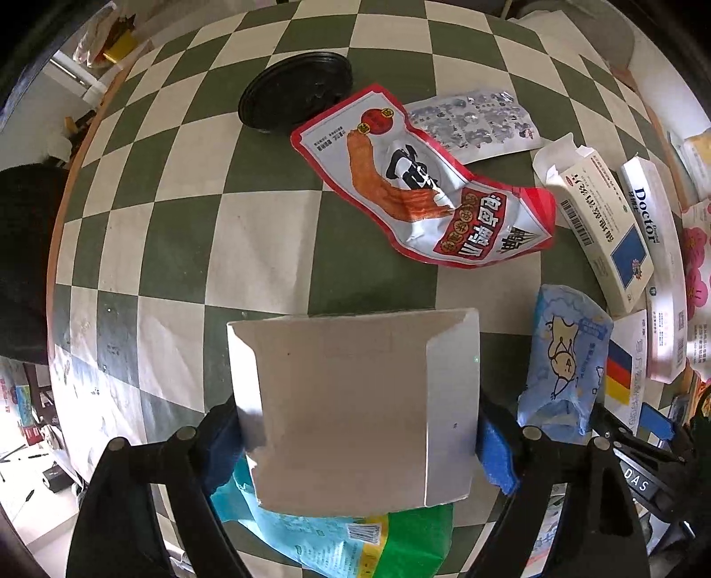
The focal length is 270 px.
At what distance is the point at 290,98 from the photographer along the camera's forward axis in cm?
15.8

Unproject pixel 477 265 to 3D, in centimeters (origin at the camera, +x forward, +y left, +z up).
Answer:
(15.2, -7.2, 2.3)

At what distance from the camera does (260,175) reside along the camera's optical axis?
0.543 ft

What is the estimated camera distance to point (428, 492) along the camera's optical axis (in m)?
0.079

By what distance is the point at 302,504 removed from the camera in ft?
0.261

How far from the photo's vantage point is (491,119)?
0.498 feet

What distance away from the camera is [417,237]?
153 mm

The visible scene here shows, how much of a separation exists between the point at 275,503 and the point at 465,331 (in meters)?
0.095

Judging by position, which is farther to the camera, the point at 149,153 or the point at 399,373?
the point at 149,153

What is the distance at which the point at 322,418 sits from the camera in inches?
3.23

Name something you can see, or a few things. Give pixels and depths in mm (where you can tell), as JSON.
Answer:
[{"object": "green-and-blue bag", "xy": [347, 538]}, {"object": "blue cartoon wrapper", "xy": [565, 356], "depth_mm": 127}, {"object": "flattened grey cardboard box", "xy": [356, 400], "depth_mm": 82}, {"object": "green-and-cream checkered table", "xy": [178, 230], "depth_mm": 168}, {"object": "black round lid", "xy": [296, 90], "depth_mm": 157}, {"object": "red-and-white snack bag", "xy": [427, 182]}]

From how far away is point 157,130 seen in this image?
0.174m

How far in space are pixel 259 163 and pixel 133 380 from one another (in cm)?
20.7

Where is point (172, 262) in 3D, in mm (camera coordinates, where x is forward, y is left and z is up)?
(168, 138, 30)

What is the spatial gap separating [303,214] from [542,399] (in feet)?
0.612

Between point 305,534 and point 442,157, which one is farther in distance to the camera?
point 442,157

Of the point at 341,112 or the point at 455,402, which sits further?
the point at 341,112
